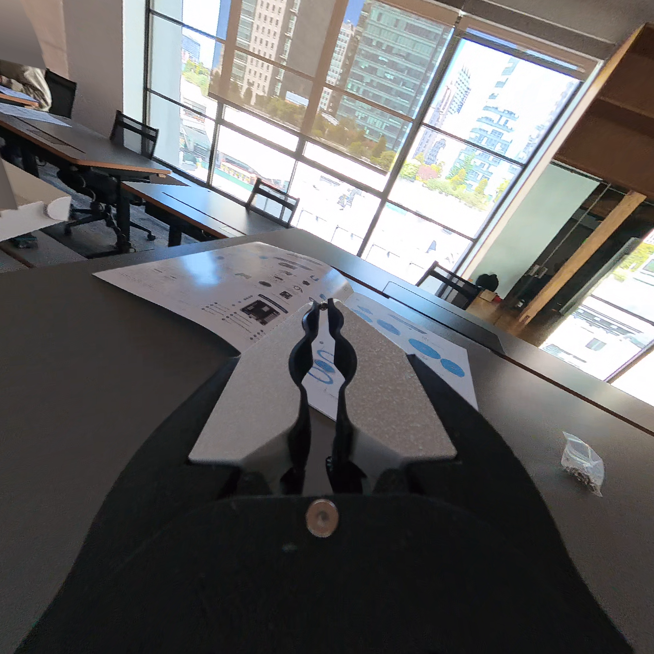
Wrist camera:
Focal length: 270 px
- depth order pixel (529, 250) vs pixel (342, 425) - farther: pixel (529, 250)
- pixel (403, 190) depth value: 3.2 m
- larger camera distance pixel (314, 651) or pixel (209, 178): pixel (209, 178)
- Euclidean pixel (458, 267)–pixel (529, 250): 0.8 m
